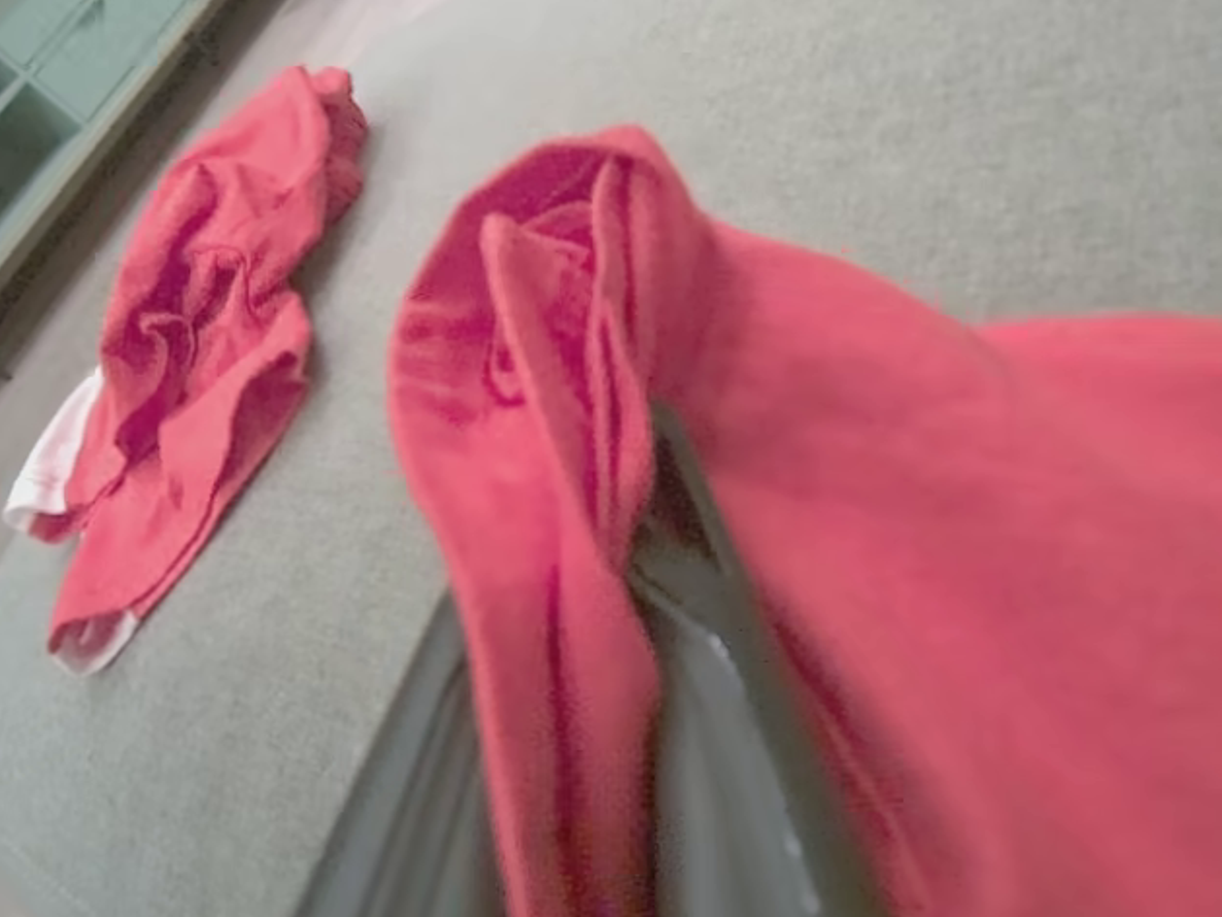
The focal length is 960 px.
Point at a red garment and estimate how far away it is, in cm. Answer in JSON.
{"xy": [208, 319], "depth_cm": 39.6}
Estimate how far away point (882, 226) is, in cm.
22.6
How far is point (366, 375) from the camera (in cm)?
33.4
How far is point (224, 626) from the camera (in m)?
0.314
